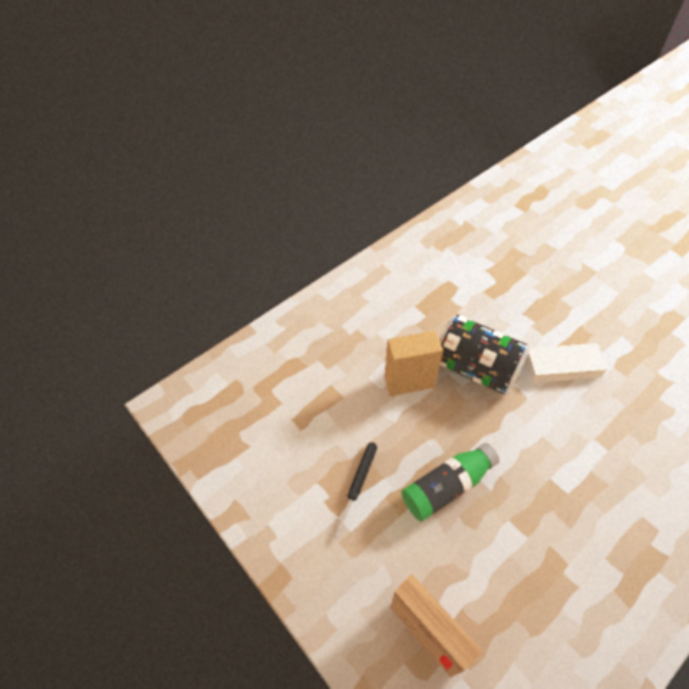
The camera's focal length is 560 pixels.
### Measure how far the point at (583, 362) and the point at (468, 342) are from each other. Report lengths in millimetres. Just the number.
173

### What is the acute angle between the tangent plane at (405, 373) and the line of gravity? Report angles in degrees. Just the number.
0

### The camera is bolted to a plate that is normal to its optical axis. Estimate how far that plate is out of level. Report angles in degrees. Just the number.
34

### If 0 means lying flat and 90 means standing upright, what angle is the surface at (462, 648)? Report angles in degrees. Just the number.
0

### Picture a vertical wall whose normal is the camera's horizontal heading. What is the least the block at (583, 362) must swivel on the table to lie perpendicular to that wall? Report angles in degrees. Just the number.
87

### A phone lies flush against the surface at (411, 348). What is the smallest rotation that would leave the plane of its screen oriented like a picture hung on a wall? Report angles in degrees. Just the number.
88

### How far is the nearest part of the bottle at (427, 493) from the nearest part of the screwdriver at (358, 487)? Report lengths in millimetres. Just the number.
47

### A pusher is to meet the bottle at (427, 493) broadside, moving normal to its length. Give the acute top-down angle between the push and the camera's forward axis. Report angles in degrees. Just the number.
32

